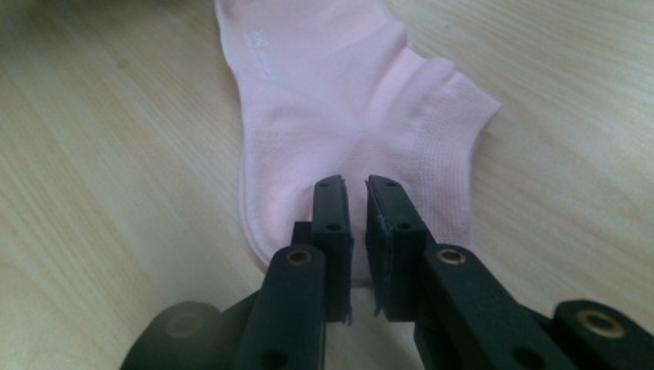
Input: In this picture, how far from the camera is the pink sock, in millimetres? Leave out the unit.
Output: 149
